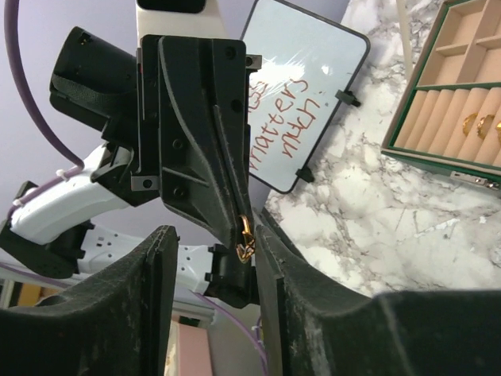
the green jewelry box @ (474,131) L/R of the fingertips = right
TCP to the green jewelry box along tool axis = 13.4 centimetres
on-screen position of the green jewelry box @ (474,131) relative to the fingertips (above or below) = above
